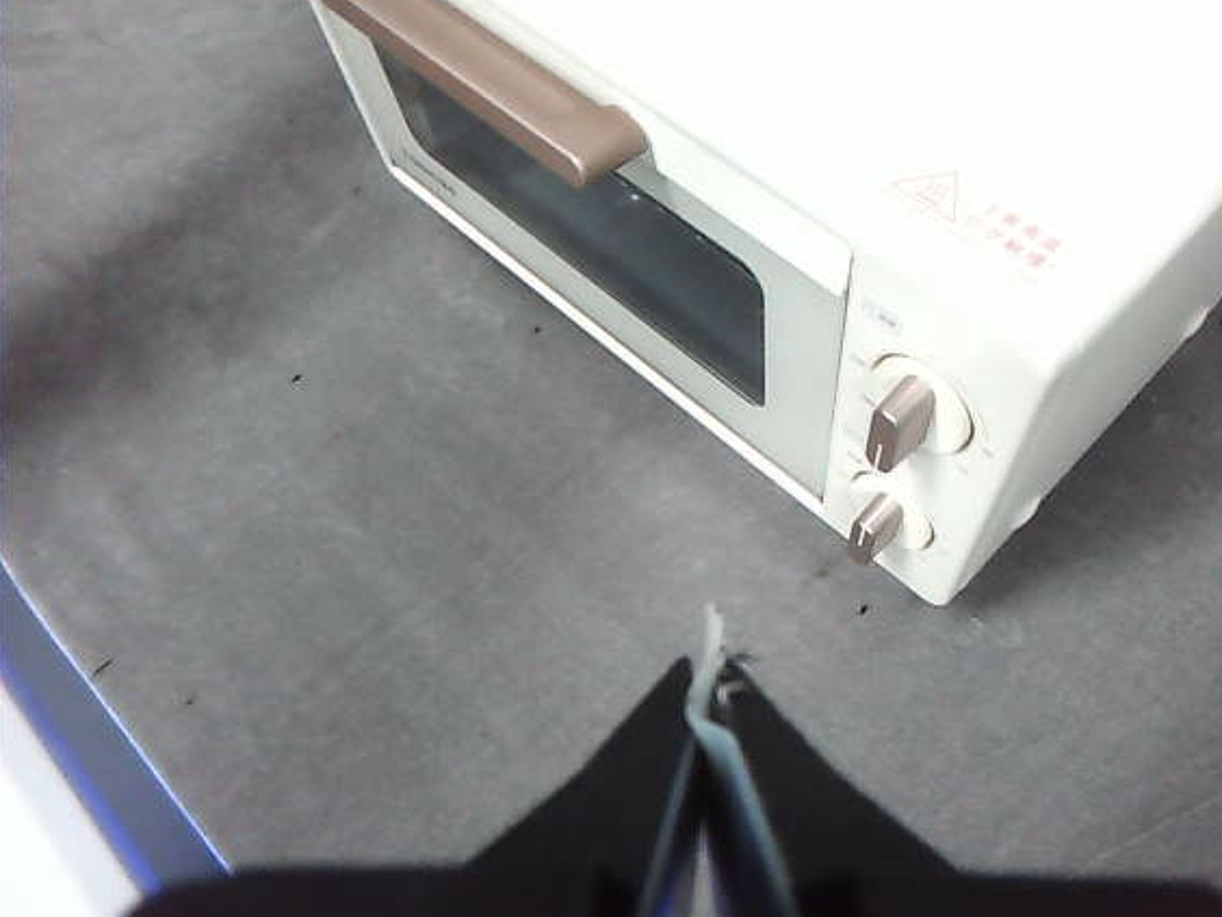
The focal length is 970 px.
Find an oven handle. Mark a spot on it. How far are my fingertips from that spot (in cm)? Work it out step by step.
Where the fingertips would meet: pixel (707, 681), depth: about 13.4 cm
Oven handle: pixel (577, 137), depth: about 29.6 cm
Forward = object depth - fingertip depth = 29.6 - 13.4 = 16.2 cm
Right of the fingertips: about -3.9 cm
Down from the fingertips: about -13.3 cm
Straight-line distance = sqrt(forward^2 + right^2 + down^2) = sqrt(16.2^2 + (-3.9)^2 + (-13.3)^2) = 21.3 cm
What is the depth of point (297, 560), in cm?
44.4
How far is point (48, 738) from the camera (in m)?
0.411
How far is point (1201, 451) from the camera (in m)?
0.454
